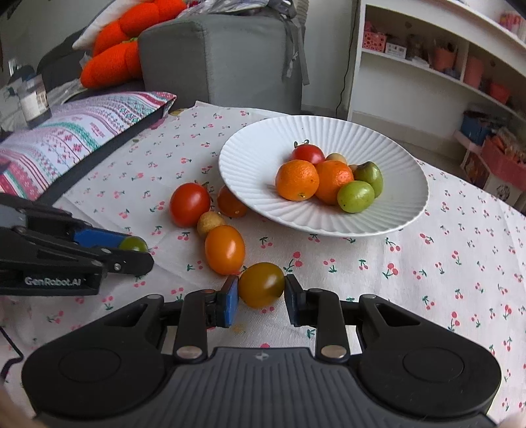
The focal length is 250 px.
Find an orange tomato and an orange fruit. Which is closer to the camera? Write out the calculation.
Orange tomato: at (223, 244), depth ≈ 17.7 cm
Orange fruit: at (296, 177), depth ≈ 19.8 cm
Compare the depths: 17.7 < 19.8
Closer: orange tomato
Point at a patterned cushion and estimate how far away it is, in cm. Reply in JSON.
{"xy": [64, 149], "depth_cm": 26.4}
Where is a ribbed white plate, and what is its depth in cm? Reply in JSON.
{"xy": [252, 155], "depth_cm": 25.6}
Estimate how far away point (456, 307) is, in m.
0.15
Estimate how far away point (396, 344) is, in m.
0.05
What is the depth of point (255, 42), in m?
0.49
